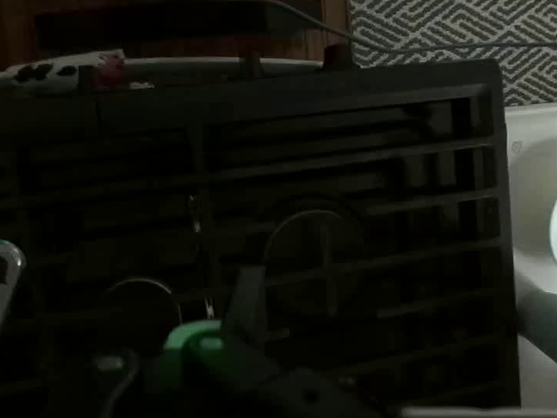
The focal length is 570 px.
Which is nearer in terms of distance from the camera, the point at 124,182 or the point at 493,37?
the point at 124,182

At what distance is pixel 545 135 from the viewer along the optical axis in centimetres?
59.5

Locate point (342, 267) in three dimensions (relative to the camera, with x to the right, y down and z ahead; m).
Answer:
(0.059, 0.054, 0.521)

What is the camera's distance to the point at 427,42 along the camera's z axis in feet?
4.97

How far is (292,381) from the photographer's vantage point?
0.314 ft

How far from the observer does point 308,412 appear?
0.287 feet

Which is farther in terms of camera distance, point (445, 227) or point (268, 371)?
point (445, 227)

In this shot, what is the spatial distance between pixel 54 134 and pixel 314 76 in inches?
9.02

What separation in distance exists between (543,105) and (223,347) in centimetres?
58.8

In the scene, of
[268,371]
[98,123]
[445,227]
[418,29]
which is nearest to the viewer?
[268,371]

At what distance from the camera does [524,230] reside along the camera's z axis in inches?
23.73

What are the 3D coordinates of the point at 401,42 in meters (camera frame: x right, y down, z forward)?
(0.328, -0.440, 1.501)

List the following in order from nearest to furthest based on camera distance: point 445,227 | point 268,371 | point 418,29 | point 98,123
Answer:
1. point 268,371
2. point 98,123
3. point 445,227
4. point 418,29

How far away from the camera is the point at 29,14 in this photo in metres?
1.35

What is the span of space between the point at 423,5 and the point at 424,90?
3.585 ft

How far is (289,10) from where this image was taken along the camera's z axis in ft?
4.39

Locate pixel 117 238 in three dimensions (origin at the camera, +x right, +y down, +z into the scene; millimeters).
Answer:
(-145, 27, 522)

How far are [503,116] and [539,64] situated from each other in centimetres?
119.0

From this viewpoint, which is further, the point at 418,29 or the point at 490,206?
the point at 418,29

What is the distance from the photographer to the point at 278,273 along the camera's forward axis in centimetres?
55.2

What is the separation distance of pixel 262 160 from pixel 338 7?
3.460 ft

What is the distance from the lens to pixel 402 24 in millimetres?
1498

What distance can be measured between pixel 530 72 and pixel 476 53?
172 millimetres
